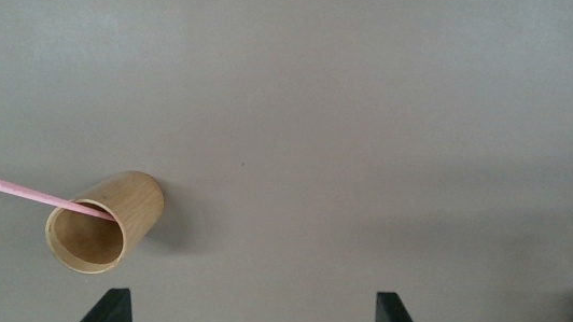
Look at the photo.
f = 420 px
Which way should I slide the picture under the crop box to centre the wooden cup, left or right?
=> right
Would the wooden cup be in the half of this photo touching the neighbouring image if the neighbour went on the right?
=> no
